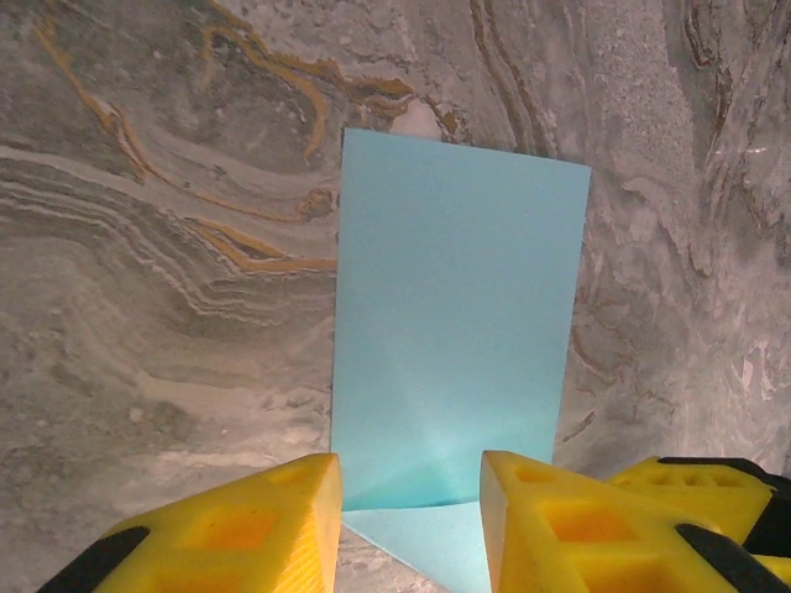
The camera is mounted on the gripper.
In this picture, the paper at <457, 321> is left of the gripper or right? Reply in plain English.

Hmm, right.

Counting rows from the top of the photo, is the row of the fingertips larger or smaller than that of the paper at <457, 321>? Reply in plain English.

The row number is larger for the fingertips.

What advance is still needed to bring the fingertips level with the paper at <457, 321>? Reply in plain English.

Still 2.4 inches.

